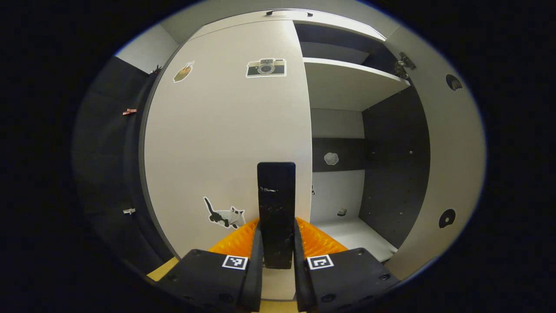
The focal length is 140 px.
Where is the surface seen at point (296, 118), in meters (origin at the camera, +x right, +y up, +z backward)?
(0.022, 0.050, -0.146)

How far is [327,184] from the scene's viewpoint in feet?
1.47

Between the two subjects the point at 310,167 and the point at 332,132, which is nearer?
the point at 310,167

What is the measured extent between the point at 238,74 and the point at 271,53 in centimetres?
6.1

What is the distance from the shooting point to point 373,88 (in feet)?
0.74

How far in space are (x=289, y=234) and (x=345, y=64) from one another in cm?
29.4

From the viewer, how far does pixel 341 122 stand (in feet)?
1.40

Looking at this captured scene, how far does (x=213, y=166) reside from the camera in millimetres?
155

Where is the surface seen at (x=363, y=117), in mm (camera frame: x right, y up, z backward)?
(310, 166, -407)

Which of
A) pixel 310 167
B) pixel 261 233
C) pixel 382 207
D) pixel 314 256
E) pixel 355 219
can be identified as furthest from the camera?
pixel 355 219

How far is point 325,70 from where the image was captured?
0.19 meters

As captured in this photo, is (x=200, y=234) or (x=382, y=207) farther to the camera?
(x=382, y=207)

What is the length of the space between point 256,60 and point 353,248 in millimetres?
512

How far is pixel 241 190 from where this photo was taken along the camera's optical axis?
15.3 cm

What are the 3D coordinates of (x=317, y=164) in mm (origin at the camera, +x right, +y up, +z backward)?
(135, -21, -446)

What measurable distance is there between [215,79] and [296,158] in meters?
0.16

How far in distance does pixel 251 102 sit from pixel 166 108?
0.15m

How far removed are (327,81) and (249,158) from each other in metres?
0.24

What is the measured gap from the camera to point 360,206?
441mm

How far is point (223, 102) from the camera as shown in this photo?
151mm

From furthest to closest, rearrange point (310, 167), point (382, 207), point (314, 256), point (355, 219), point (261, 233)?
point (355, 219), point (382, 207), point (310, 167), point (261, 233), point (314, 256)

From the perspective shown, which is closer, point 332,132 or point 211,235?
point 211,235

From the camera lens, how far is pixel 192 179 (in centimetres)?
15.8
